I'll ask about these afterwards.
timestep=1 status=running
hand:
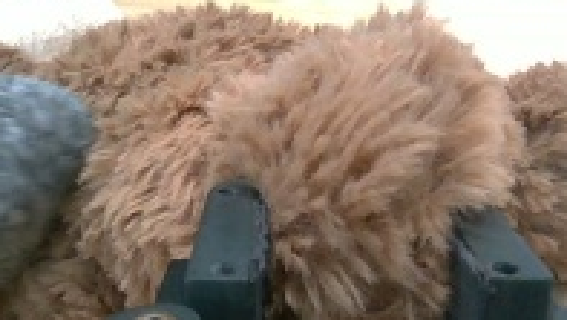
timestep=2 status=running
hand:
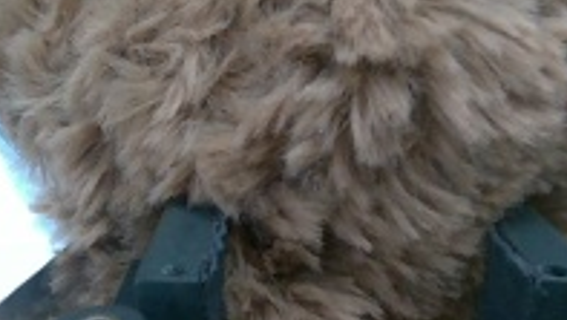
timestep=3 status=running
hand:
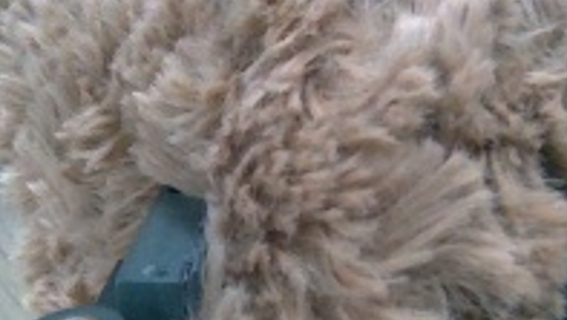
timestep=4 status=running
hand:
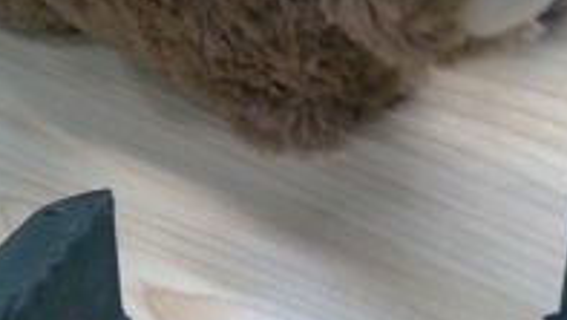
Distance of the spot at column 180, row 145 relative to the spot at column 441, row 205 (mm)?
91
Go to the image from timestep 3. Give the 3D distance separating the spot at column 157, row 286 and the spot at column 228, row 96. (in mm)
26
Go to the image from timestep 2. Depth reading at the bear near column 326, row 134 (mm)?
83
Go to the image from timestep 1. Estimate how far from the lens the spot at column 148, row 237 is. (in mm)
118
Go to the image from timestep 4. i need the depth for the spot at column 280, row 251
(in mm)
171
